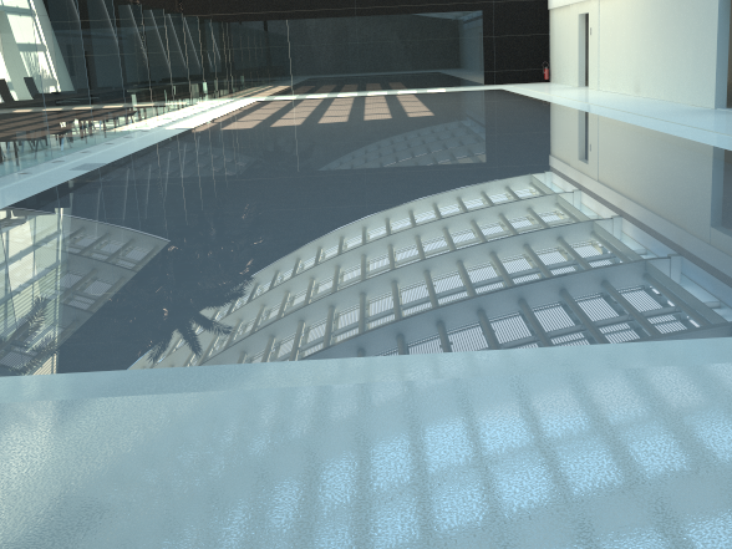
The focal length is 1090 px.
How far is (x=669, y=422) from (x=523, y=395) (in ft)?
2.15

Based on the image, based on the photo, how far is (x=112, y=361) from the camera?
550 cm

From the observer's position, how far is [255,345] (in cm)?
565

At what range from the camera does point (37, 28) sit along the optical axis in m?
17.4

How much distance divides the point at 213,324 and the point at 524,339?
5.93ft

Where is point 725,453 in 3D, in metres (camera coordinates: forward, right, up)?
(3.65, 1.24, -0.61)

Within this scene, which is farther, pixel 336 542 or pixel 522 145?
pixel 522 145

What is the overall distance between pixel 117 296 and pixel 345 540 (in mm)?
4260

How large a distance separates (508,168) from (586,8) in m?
22.8

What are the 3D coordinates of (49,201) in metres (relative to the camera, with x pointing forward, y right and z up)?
(12.51, -3.54, 0.80)

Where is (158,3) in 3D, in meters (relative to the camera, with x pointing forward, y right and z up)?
(41.71, -7.59, 9.87)

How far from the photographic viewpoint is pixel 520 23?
4176 cm

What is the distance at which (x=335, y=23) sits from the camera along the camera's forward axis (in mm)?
40535

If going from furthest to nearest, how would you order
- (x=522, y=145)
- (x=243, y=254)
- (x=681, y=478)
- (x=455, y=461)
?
(x=522, y=145) → (x=243, y=254) → (x=455, y=461) → (x=681, y=478)

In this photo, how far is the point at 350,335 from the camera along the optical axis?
5.75m

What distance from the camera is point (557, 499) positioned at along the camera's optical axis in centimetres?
335

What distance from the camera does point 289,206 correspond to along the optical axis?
11.0 meters

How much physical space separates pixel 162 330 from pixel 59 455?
6.82 feet

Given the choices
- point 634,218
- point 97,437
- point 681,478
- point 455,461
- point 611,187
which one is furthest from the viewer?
point 611,187

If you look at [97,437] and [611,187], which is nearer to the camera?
[97,437]

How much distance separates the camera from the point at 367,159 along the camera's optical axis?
15420mm

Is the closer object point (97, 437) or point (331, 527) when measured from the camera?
point (331, 527)

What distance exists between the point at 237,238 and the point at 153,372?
4020 millimetres
